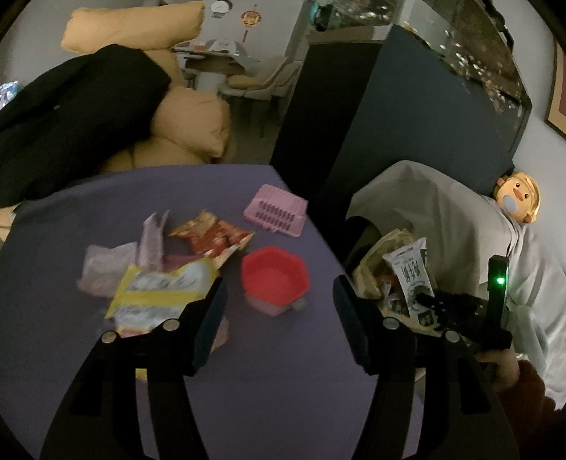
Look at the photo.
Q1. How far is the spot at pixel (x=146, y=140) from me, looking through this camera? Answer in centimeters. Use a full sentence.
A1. The range from the camera to the spot at pixel (x=146, y=140) is 49 cm.

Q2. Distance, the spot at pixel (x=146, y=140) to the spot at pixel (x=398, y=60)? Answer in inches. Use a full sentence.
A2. In the real scene, the spot at pixel (x=146, y=140) and the spot at pixel (x=398, y=60) are separated by 25 in, point to point.

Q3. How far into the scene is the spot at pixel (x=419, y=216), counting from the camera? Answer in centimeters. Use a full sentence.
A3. The z-distance from the camera to the spot at pixel (x=419, y=216) is 40 cm.

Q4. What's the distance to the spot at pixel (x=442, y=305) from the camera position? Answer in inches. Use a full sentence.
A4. From the lens, the spot at pixel (x=442, y=305) is about 10 in away.

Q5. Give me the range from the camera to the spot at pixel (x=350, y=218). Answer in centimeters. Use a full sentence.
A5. The camera is separated from the spot at pixel (x=350, y=218) by 55 cm.

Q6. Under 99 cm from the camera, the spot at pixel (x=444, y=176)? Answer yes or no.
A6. Yes

